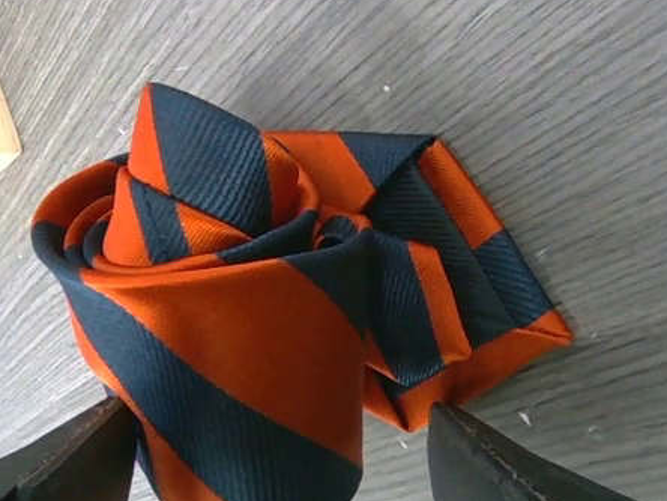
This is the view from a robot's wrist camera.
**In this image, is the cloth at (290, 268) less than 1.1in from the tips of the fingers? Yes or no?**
No.

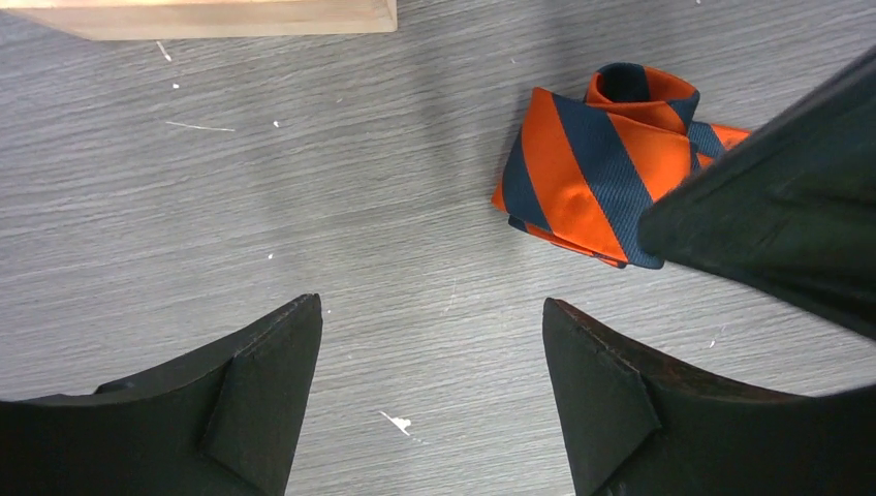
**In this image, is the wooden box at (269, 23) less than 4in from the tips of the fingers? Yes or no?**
No.

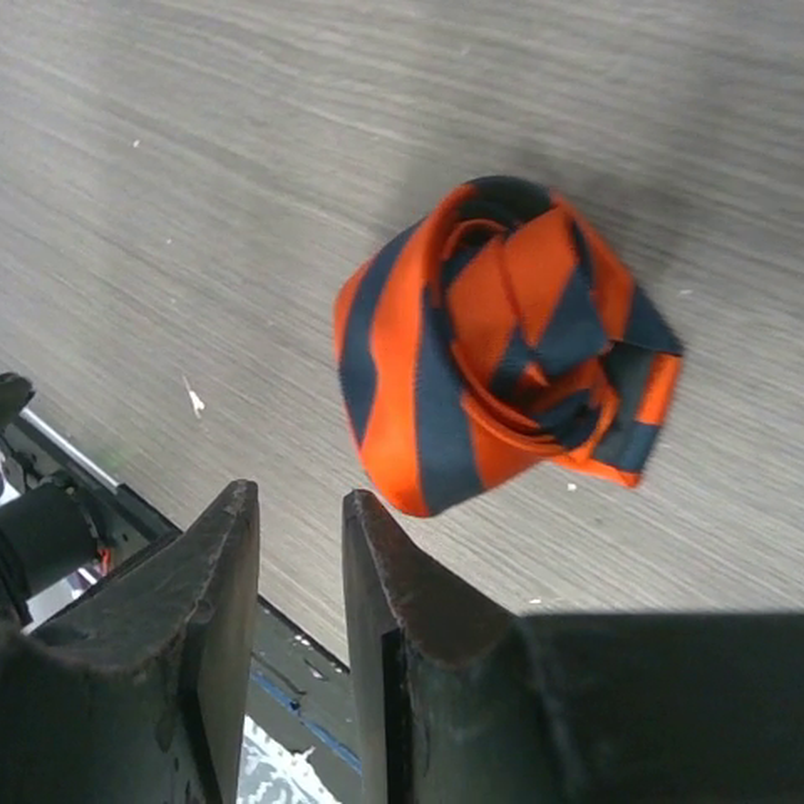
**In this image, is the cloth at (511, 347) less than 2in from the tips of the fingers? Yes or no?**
No.

